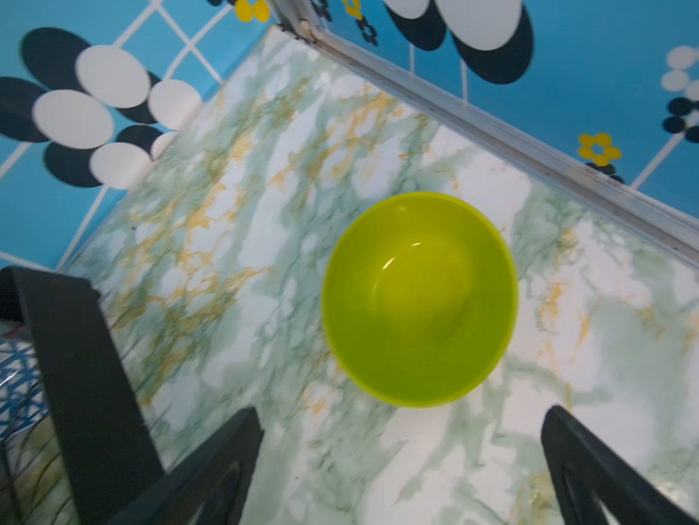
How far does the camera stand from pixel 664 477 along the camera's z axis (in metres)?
0.135

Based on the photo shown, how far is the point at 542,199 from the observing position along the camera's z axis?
0.643 feet

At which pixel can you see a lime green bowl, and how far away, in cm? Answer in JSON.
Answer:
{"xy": [420, 300], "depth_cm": 20.7}

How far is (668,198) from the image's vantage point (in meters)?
0.184

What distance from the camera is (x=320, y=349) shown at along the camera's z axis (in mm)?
234

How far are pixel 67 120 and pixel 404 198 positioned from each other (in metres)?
0.372

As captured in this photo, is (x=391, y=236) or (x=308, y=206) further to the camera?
(x=308, y=206)

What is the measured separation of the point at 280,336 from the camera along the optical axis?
25.0 centimetres

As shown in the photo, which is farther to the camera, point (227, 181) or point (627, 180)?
point (227, 181)

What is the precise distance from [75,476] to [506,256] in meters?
0.272

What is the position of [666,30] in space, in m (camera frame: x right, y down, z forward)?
(0.168, -0.115, 0.130)

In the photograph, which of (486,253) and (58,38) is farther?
(58,38)

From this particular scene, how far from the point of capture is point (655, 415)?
14.2 cm

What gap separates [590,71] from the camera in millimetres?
174

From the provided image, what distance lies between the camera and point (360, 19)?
324mm

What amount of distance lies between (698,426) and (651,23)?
8.14 inches

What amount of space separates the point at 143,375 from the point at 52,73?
0.910 ft

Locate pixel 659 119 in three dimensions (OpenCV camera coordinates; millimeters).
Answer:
(201, -87, 160)
